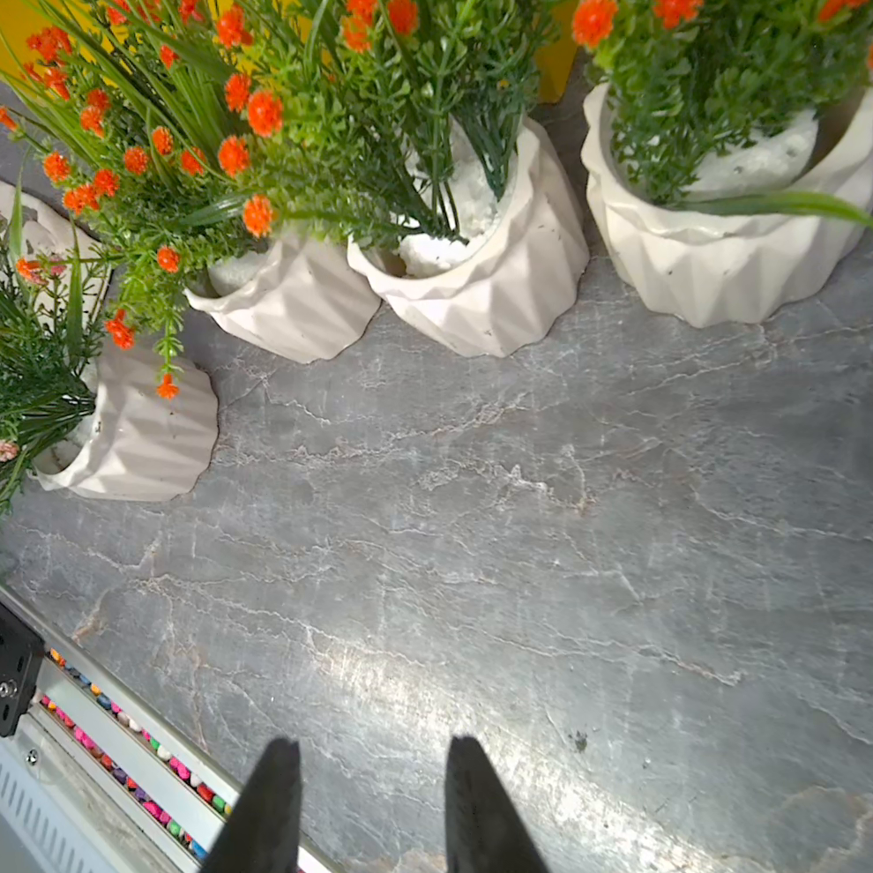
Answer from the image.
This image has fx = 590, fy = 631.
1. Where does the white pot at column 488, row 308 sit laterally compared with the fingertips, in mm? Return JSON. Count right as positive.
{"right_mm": 46}
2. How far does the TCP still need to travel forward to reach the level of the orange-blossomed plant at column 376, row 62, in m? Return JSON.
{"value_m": 0.117}
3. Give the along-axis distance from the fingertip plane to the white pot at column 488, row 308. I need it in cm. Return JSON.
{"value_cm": 16.6}
